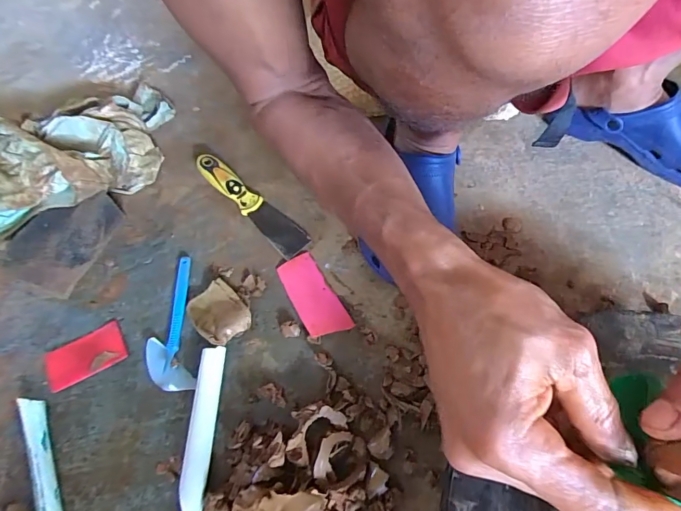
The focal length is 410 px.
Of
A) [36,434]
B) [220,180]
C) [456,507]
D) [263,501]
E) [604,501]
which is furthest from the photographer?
[220,180]

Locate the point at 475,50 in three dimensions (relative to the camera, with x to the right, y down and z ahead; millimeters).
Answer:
(46, -70, 133)

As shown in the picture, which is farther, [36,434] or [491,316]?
[36,434]

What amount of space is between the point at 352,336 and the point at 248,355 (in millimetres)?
111

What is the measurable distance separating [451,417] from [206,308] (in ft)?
1.14

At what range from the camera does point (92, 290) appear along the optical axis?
511 mm

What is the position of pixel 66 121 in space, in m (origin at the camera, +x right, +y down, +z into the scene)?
(-0.325, -0.163, 0.539)

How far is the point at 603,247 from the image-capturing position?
46.9cm

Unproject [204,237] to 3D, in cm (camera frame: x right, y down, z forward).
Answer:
(-16.3, -2.4, 53.2)

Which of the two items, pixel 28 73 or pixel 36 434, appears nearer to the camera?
pixel 36 434

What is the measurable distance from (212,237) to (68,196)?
155 mm

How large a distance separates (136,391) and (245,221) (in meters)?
0.22

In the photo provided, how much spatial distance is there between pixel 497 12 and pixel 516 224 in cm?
42.0

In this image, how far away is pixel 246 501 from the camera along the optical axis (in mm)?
367

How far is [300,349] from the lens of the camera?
0.45 metres

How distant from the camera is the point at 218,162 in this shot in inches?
22.19

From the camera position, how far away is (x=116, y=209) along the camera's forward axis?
532 mm

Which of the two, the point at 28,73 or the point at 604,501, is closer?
the point at 604,501

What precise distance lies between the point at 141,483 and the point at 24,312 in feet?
0.79

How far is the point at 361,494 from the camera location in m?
0.37

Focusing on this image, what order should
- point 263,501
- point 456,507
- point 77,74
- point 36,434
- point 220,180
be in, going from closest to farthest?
point 456,507
point 263,501
point 36,434
point 220,180
point 77,74

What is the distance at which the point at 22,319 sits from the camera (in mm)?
501

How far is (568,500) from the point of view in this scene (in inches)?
6.22
